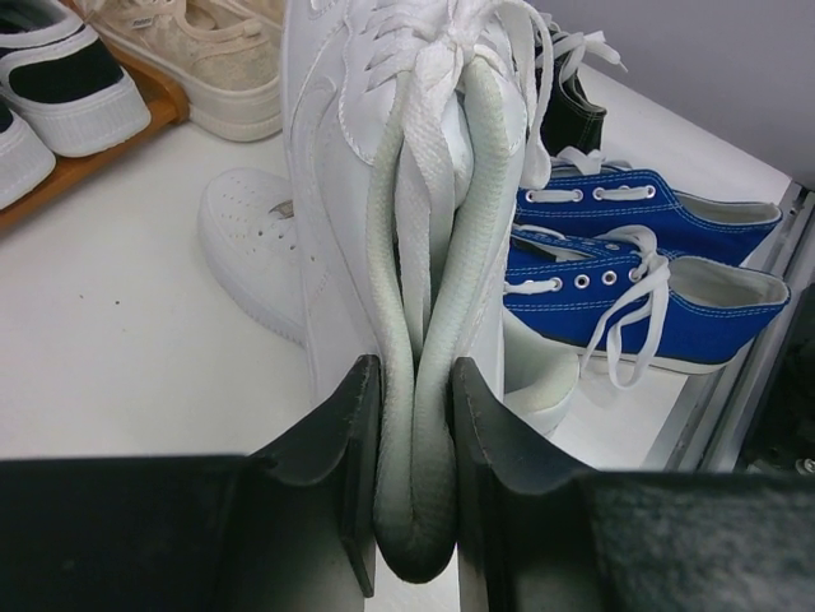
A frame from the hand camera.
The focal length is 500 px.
Query: Which side of the white sneaker located at (395, 149) needs a block so the white shoe located at (247, 235) can't slide sideways into it, right or left, from the camera's view?
Result: Left
Query: To slide the black-and-white shoe located at (27, 160) toward the white shoe located at (247, 235), which way should I push it, right or left, from the camera's view?
Result: Right
Query: Would a hand coming straight in from the left edge of the frame pass the black-and-white shoe located at (27, 160)'s horizontal position before reaching the white sneaker located at (395, 149)'s?
Result: Yes
Query: If a background remover erased everything farther away than the nearer of the white shoe located at (247, 235) and the white sneaker located at (395, 149), would the white shoe located at (247, 235) be erased?
Result: Yes
Query: With view-space z negative in front of the camera, would the white shoe located at (247, 235) or the white sneaker located at (395, 149) have a z of smaller magnitude? Answer the white shoe located at (247, 235) or the white sneaker located at (395, 149).
Result: The white sneaker
